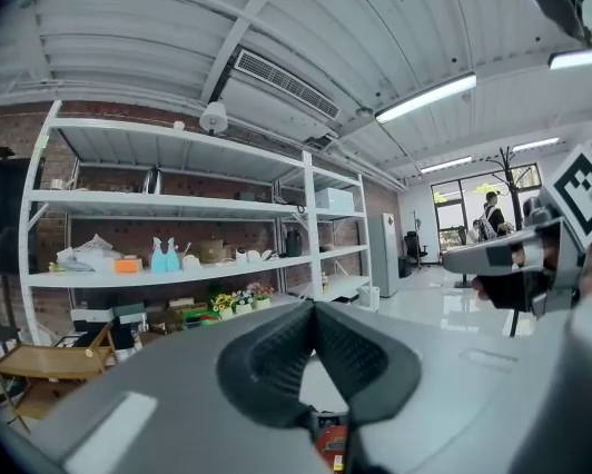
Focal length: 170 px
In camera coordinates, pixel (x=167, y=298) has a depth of 1.21m.
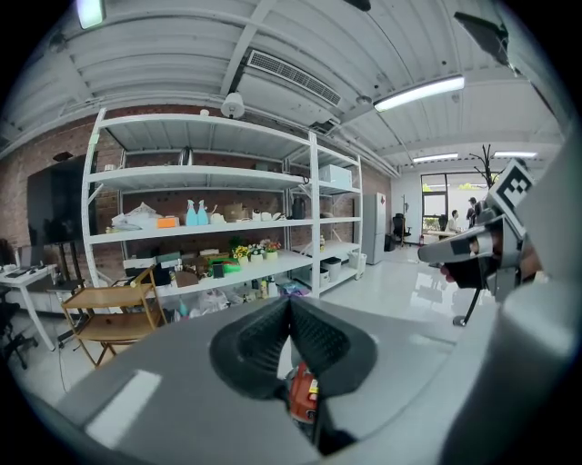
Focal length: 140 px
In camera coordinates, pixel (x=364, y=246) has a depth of 2.64m.
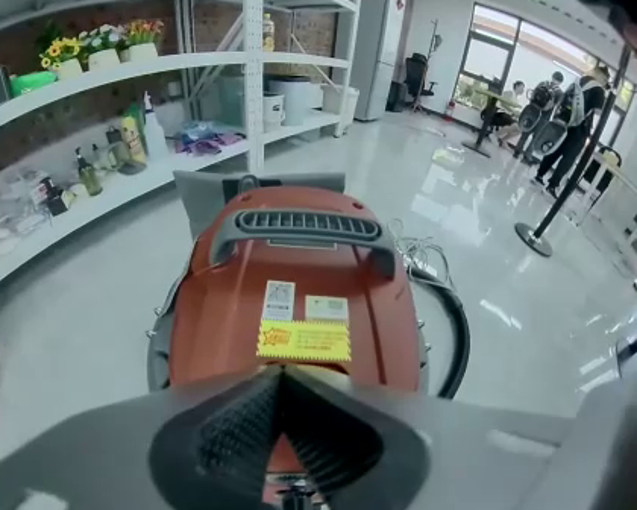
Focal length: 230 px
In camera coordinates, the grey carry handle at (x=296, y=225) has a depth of 0.16m.
